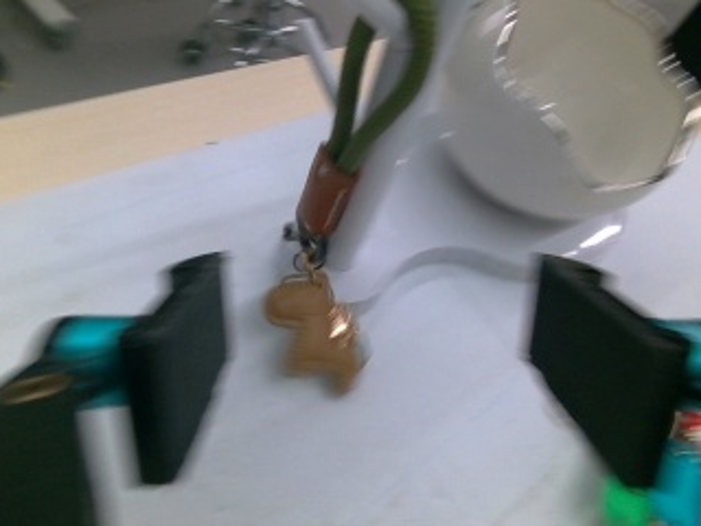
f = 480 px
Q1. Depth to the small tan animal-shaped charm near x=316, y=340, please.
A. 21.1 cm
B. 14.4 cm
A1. A. 21.1 cm

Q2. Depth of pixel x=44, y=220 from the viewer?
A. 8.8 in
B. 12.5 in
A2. A. 8.8 in

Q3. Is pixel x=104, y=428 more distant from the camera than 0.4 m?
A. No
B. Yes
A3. A. No

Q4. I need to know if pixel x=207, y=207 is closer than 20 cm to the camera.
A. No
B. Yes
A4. A. No

